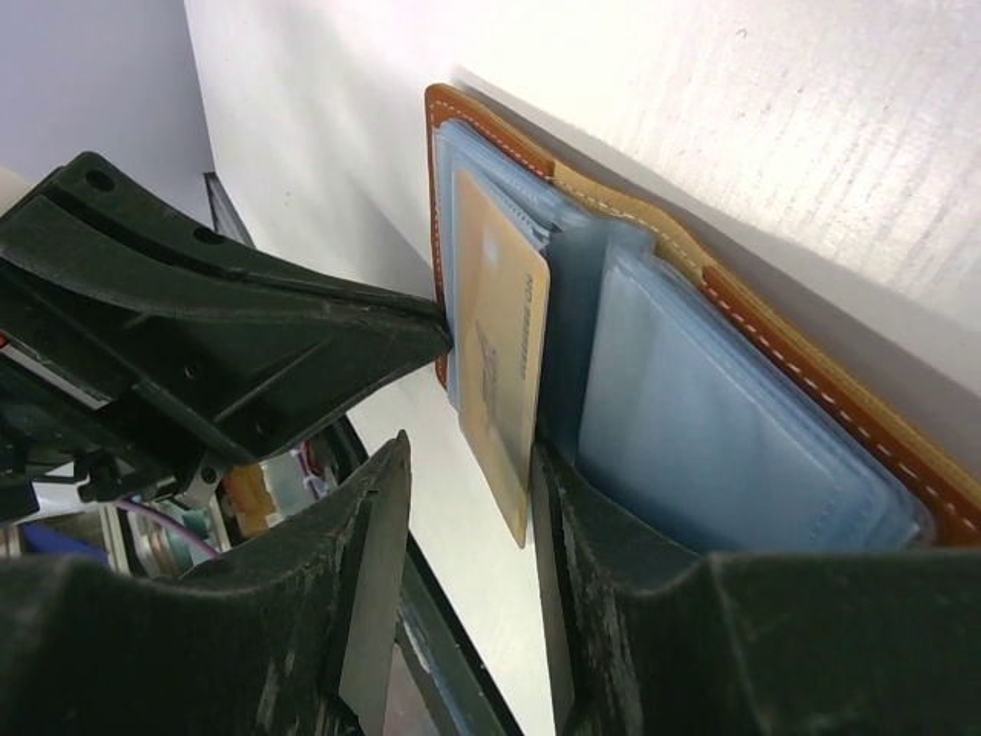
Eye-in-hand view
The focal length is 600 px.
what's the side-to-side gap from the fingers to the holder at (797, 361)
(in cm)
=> 4.9 right
